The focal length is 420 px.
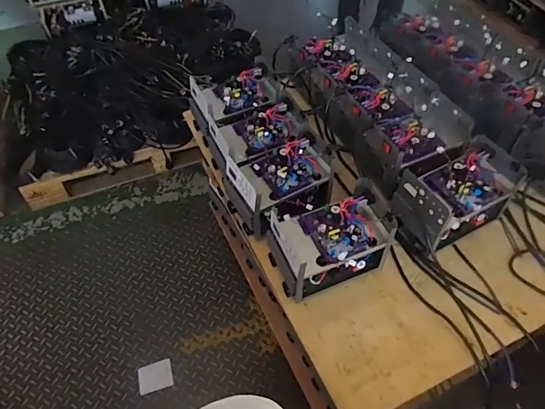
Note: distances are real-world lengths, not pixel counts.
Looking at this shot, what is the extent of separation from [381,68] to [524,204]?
0.55m

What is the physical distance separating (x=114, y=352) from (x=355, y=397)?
90.6 cm

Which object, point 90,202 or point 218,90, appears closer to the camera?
point 218,90

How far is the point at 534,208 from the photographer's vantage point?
41.69 inches

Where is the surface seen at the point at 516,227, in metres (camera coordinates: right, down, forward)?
(0.609, 0.058, 1.044)

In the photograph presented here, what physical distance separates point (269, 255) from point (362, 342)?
28.7 centimetres

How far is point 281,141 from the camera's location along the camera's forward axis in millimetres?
1092

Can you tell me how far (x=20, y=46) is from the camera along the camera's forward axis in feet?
6.93

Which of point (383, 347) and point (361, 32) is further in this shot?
point (361, 32)

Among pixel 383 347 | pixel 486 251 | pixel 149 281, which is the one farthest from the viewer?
pixel 149 281

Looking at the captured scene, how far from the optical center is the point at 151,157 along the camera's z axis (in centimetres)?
180.4

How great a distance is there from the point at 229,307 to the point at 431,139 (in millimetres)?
908

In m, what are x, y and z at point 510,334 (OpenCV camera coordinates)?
(0.516, 0.281, 0.906)

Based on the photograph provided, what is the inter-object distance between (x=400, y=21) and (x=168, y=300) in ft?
4.11

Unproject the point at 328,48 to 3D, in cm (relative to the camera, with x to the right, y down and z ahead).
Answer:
(17.6, -49.4, 132.5)

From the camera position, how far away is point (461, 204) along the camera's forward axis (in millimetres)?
953

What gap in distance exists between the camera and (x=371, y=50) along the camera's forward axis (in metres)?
1.32

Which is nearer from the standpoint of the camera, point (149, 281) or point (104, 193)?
point (149, 281)

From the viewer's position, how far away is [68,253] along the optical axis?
1610 millimetres

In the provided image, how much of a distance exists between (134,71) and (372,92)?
1.07m

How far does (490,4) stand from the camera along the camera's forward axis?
2.39 m

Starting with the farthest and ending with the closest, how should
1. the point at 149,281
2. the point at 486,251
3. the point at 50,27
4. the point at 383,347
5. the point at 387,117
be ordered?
the point at 50,27 → the point at 149,281 → the point at 387,117 → the point at 486,251 → the point at 383,347

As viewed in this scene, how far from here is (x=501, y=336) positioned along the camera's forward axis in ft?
2.98
